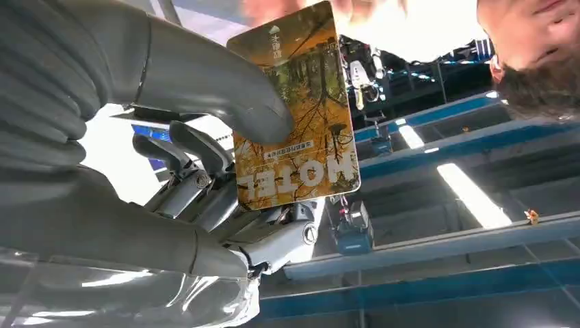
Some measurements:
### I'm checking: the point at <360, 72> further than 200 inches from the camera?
No

